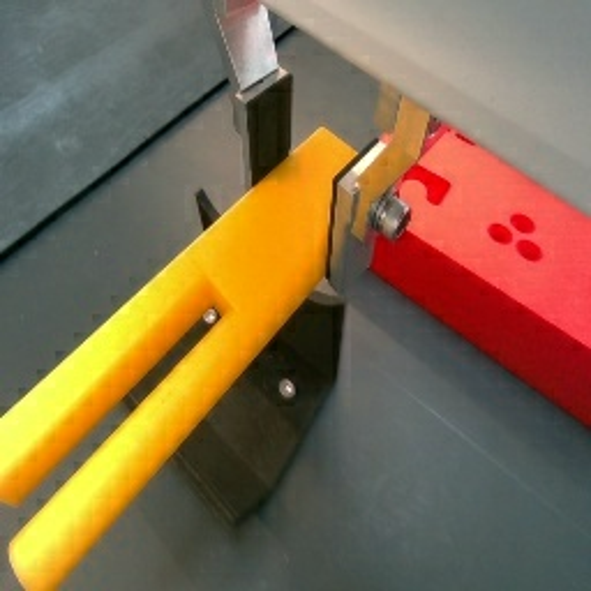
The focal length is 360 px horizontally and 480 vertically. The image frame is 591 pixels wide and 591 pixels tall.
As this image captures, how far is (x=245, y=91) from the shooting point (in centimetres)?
13.7

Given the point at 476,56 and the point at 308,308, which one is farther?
the point at 308,308

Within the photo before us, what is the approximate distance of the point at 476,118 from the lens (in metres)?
0.06

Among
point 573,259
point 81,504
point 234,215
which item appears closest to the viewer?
point 81,504

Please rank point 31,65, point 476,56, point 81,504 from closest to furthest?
point 476,56, point 81,504, point 31,65

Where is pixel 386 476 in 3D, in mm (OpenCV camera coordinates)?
(63, 88, 231)

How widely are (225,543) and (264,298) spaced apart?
0.14 metres

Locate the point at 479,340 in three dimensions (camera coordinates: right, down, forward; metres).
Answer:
(0.142, 0.025, 0.267)

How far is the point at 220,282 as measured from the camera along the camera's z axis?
132mm

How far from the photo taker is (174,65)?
16.44 inches

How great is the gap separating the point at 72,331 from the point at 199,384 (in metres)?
0.23

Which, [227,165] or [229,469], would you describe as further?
[227,165]

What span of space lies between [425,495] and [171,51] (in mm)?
426

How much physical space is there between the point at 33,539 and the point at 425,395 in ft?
0.75

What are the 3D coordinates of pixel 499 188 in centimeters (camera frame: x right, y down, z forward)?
(16.4, -6.3, 27.8)

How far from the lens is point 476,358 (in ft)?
0.88

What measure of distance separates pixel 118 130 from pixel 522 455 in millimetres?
422

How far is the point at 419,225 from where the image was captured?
26.2cm

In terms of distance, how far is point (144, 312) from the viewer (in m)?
0.12

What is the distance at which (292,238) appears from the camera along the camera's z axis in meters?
0.14

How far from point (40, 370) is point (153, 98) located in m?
0.25

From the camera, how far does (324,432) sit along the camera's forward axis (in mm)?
245

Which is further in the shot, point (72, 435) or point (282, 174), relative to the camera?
point (282, 174)
